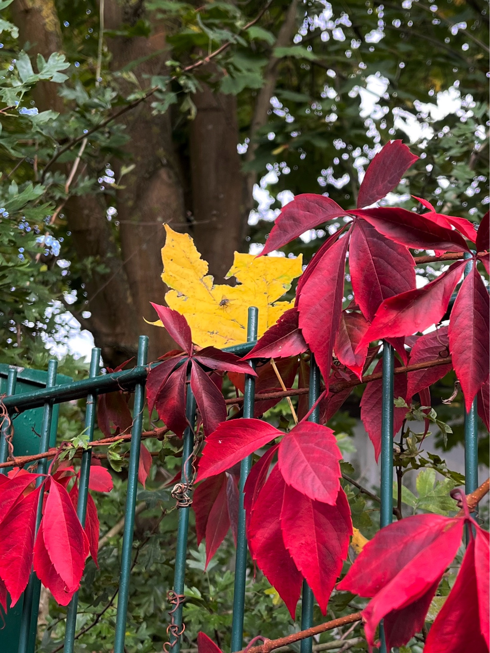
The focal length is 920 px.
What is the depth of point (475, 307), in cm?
65.3
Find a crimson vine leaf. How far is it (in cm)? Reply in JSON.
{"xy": [274, 542], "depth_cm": 68.2}
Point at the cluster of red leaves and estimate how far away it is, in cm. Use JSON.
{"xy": [287, 502], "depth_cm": 66.1}
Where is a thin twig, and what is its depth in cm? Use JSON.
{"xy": [284, 388], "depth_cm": 79.9}
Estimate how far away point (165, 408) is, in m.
0.790
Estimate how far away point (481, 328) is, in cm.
65.0
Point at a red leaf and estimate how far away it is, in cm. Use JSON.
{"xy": [324, 304], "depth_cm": 69.0}
